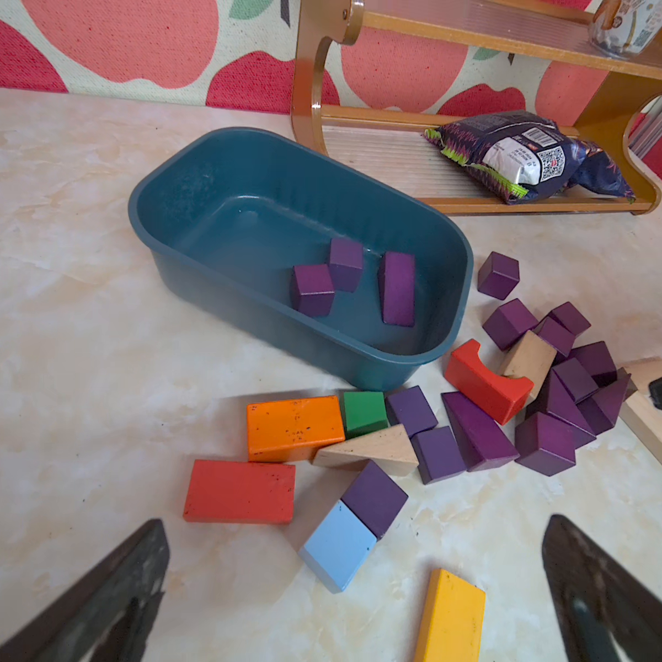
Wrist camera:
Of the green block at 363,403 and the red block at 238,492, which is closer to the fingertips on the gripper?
The red block.
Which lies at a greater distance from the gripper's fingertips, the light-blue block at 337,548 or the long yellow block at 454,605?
The long yellow block.
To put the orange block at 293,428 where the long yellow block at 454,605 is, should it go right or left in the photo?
Right.
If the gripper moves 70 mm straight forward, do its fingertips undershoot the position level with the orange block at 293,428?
Yes.
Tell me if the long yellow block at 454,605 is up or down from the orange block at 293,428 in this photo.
Down.
